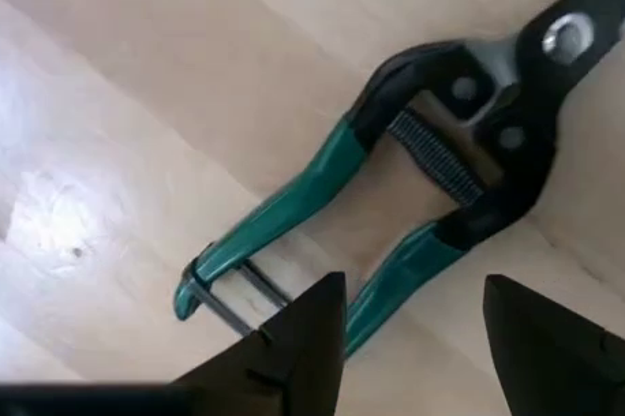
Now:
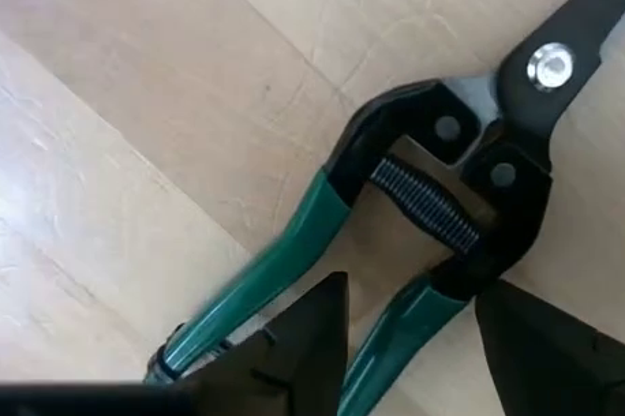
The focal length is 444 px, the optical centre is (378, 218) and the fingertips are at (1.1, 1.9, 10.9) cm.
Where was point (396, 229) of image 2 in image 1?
[405, 169]
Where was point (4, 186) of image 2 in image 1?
[83, 172]
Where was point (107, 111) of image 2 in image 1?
[146, 98]
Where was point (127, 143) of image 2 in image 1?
[165, 124]
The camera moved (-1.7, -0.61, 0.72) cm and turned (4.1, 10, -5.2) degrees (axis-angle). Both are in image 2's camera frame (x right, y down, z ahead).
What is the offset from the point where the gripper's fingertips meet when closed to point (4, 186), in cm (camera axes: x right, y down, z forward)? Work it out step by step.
Match in image 1: (83, 172)
Lens distortion: small
Corrected for the turn = (83, 172) rotated by (-4.1, -10, 5.2) degrees = (-37, 165)
Shift in x = -37 - 4 = -41 px
Pixels from centre = -37 - 378 = -415 px
Depth = (focal length * move right - pixels from centre * move ahead) / shift = (444 * (-1.7) - (-415) * 0.72) / (-41) = (-754.8 - (-298.8)) / (-41) = -456 / (-41) = 11.1 cm
Right of the camera ≈ -9.5 cm
Down from the camera ≈ -0.8 cm
From the fingertips = (right, down, depth) - fingertips = (-9.5, -0.8, 11.1) - (1.1, 1.9, 10.9) = (-10.6, -2.7, 0.2) cm
Between the fingers? no
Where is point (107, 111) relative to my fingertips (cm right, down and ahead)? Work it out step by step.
Match in image 1: (146, 98)
Lens distortion: small
Corrected for the turn = (146, 98) rotated by (-4.1, -10, 5.2) degrees = (55, 94)
Shift in x = 55 - 107 = -52 px
Pixels from centre = 55 - 378 = -323 px
Depth = (focal length * move right - pixels from centre * move ahead) / shift = (444 * (-1.7) - (-323) * 0.72) / (-52) = (-754.8 - (-232.56)) / (-52) = -522.24 / (-52) = 10.0 cm
Right of the camera = (x - centre x) * depth / focal length = (107 - 378) * 10.0 / 444 = -6.1 cm
Down from the camera = (y - centre y) * depth / focal length = (111 - 218) * 10.0 / 444 = -2.4 cm
From the fingertips = (right, down, depth) - fingertips = (-6.1, -2.4, 10.0) - (1.1, 1.9, 10.9) = (-7.2, -4.3, -0.9) cm
Between the fingers? no
